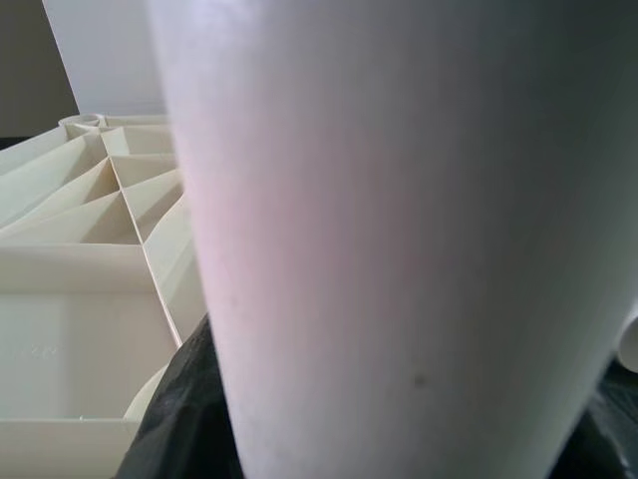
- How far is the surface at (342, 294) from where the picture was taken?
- Roughly 5.6 centimetres.
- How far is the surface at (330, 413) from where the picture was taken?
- Roughly 6.4 centimetres.
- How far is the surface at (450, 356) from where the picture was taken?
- Roughly 5.7 centimetres.
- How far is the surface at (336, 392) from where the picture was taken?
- Roughly 6.2 centimetres.
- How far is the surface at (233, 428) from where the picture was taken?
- Roughly 6.8 centimetres.
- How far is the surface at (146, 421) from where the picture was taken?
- Roughly 6.0 centimetres.
